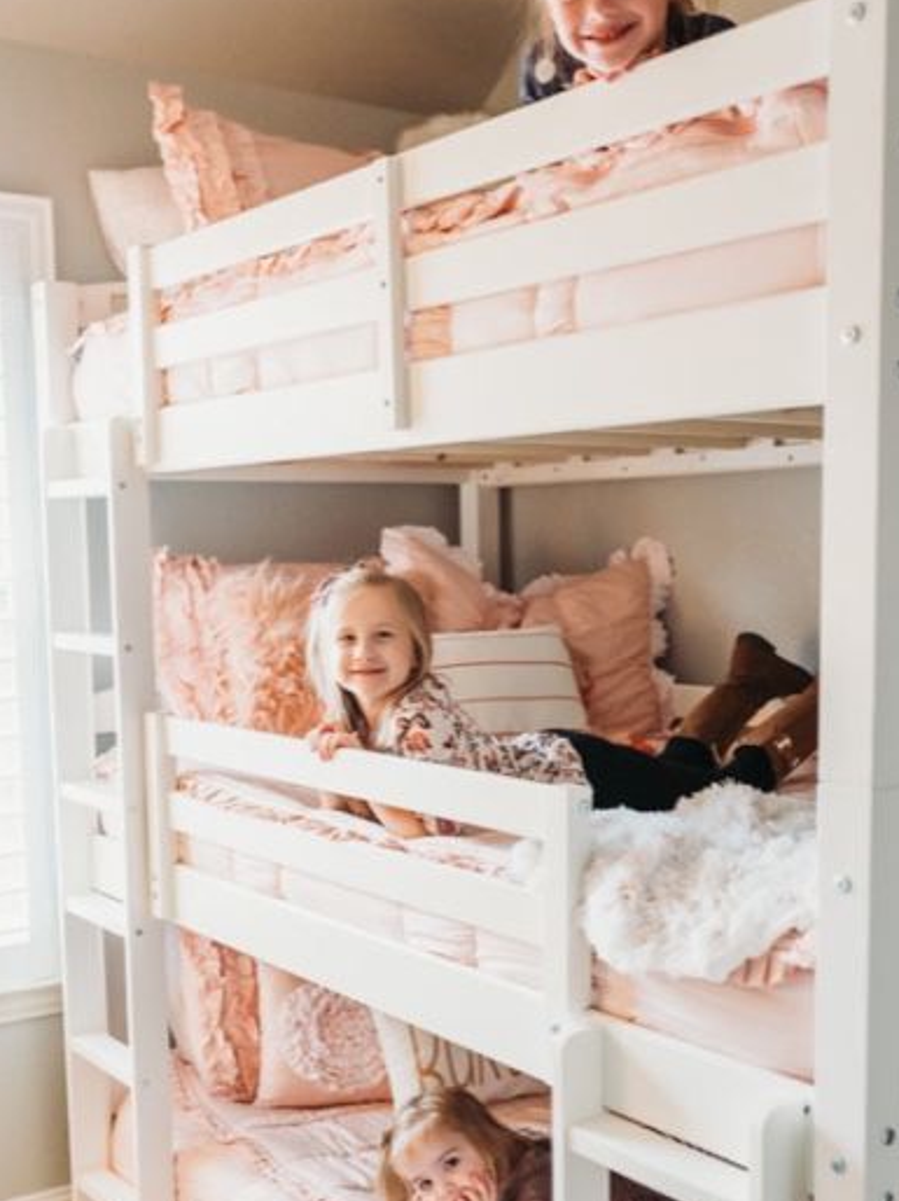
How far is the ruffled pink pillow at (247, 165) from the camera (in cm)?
255.1
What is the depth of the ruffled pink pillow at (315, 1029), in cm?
276.8
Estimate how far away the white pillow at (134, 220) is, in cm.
292.8
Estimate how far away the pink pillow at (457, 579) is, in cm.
290.4
